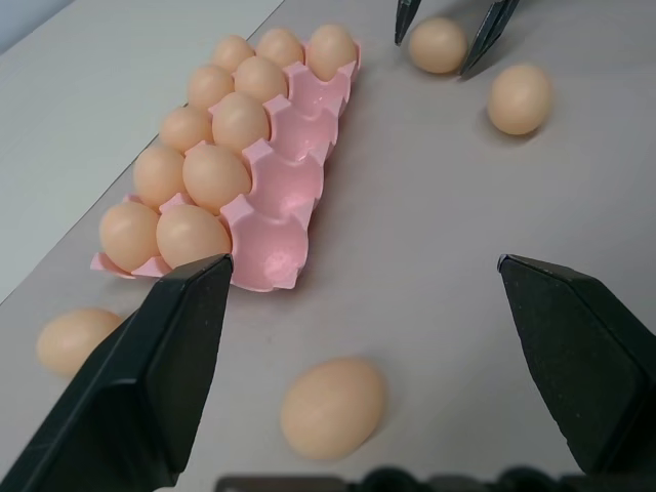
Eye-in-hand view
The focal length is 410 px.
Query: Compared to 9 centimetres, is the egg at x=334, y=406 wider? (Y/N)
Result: N.
